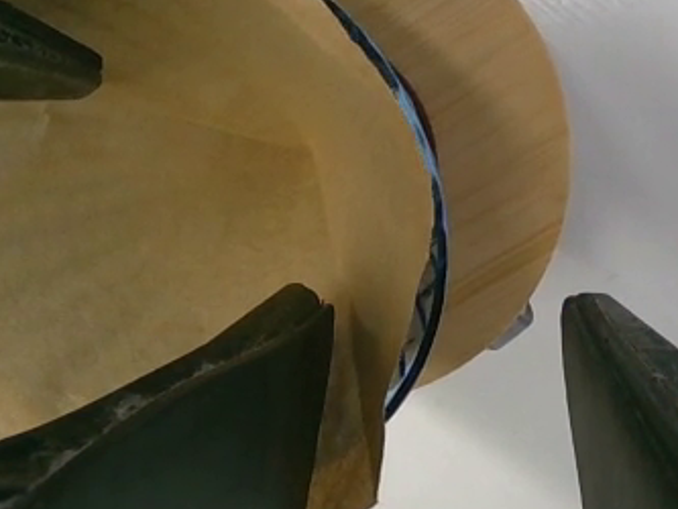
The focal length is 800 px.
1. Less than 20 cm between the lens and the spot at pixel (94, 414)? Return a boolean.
True
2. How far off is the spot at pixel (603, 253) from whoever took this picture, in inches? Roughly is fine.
11 in
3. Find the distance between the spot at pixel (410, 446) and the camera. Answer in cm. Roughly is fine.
31 cm
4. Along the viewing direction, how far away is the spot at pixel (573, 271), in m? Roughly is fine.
0.27 m
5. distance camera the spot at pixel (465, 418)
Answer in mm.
300 mm
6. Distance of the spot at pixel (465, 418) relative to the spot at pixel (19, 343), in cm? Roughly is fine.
19 cm
